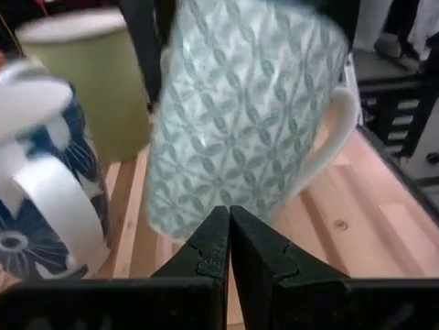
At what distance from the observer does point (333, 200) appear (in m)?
0.227

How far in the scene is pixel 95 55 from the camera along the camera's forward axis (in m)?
0.214

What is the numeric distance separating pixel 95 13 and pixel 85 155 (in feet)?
0.593

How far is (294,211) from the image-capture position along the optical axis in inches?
8.68

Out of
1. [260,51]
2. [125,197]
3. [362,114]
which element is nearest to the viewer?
[260,51]

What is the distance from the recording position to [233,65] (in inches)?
4.32

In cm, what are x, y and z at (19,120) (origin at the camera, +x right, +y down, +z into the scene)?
(-11.4, -2.5, 16.0)

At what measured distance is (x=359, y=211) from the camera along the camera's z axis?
0.712 ft

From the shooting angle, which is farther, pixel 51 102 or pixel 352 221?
pixel 352 221

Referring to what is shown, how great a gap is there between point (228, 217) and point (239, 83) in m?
0.050

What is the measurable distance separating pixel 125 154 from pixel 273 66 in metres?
0.209

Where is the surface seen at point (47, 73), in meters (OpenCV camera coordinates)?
(-0.128, -0.068, 0.212)

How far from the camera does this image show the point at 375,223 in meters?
0.208

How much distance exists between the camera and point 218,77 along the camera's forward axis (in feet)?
0.366

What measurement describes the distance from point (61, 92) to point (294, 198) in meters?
0.174

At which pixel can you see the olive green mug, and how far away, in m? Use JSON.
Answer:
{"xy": [89, 74], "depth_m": 0.220}

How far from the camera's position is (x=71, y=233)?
0.374ft

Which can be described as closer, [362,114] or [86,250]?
[86,250]
